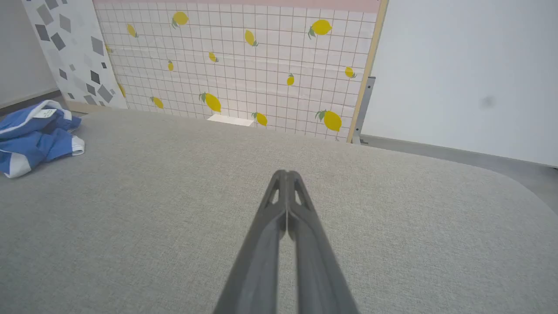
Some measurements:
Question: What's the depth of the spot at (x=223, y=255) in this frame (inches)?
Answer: Roughly 9.5in.

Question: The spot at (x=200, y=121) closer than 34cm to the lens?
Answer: Nope.

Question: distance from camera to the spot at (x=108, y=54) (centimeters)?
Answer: Roughly 107.9cm.

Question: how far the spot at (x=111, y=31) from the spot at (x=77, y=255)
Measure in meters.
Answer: Roughly 1.208m.

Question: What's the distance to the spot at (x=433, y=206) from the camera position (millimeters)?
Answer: Roughly 323mm.

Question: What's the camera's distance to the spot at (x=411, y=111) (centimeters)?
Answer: Roughly 103.4cm.

